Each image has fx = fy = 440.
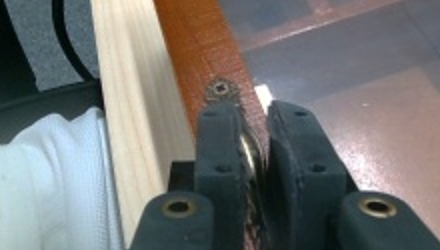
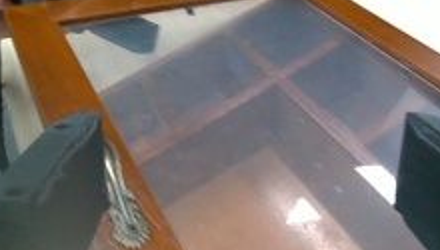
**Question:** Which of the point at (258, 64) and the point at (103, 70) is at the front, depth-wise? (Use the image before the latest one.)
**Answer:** The point at (258, 64).

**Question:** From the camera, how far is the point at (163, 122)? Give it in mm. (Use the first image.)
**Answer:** 229 millimeters.

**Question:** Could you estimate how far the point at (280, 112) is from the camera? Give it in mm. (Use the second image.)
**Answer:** 216 millimeters.

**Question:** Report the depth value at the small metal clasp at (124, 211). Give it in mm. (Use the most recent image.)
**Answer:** 151 millimeters.

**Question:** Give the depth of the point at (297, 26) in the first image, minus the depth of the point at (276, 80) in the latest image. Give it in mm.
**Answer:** -33 millimeters.

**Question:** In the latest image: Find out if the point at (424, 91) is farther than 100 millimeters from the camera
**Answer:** Yes.

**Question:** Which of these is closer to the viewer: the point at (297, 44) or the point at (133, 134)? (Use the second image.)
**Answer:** The point at (133, 134).

